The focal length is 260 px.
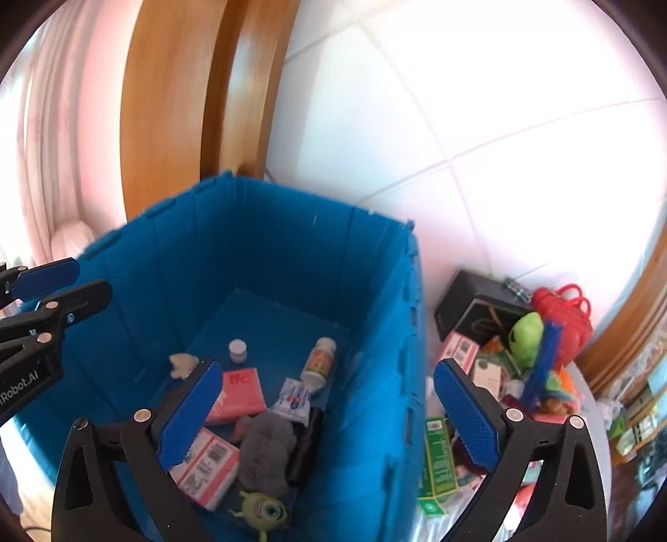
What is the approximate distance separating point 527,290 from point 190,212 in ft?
2.88

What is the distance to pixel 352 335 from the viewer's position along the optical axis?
571 mm

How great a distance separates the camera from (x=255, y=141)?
46.9 centimetres

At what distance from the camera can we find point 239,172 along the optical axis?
517mm

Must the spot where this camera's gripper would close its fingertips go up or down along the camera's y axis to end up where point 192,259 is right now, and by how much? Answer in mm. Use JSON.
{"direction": "up", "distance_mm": 83}

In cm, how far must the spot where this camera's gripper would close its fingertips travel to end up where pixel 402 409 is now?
8.6

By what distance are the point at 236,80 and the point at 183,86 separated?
0.385ft

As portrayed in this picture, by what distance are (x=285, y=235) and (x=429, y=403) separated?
1.605 feet

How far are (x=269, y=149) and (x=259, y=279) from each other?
32.8cm

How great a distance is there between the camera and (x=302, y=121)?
0.52 m

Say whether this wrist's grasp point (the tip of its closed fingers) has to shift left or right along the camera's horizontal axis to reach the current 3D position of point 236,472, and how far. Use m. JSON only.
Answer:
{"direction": "left", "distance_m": 0.138}

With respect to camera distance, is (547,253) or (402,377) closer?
(402,377)

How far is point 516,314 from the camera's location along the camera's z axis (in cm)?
56.7

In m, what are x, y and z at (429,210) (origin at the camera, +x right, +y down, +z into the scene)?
(0.255, -0.188, 0.597)

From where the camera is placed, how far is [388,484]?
0.13 m

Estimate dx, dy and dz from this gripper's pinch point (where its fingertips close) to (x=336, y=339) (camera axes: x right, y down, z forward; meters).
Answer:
(0.018, 0.092, 0.468)

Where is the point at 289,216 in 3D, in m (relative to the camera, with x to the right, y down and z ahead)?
(-0.081, -0.141, 0.514)

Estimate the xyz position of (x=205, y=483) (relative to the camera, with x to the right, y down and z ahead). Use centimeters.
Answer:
(-17.7, 28.5, 25.5)

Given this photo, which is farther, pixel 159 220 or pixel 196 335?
pixel 196 335

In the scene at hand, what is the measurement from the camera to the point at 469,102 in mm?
415

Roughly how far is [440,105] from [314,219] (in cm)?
40.1

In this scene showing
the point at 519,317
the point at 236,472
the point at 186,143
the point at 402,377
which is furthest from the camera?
the point at 519,317

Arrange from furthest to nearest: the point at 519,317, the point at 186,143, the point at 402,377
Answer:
the point at 519,317 > the point at 186,143 > the point at 402,377

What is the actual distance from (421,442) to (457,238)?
0.59 meters

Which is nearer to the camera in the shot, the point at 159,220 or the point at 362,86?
the point at 159,220

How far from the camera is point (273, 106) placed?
1.488 feet

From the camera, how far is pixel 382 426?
184 mm
